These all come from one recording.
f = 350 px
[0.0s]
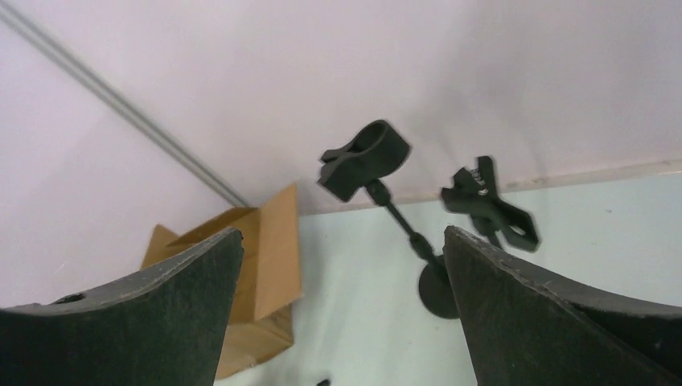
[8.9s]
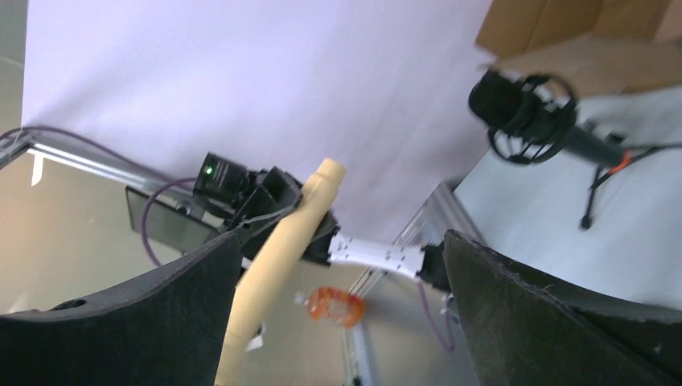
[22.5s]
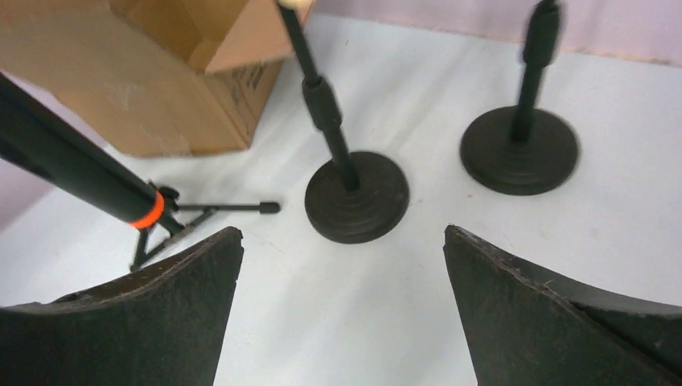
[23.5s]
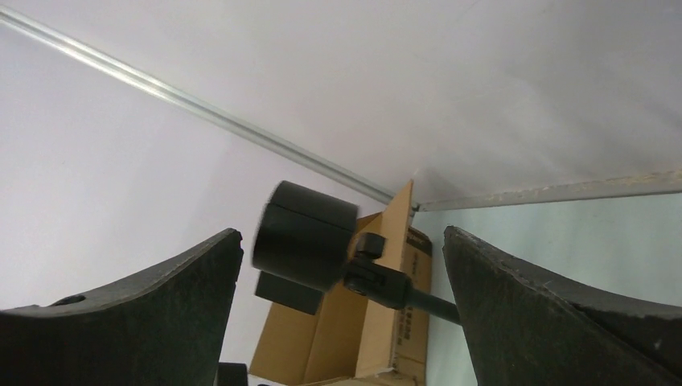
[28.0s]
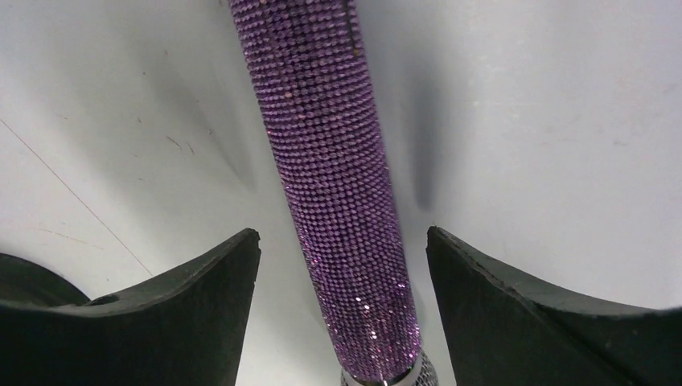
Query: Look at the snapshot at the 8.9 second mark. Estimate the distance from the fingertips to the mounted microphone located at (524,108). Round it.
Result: 27 centimetres
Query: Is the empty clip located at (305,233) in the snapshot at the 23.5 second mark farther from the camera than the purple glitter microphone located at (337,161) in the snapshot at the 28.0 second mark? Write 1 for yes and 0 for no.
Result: 1
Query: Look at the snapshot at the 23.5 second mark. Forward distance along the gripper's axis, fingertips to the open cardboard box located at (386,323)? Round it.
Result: 7 centimetres
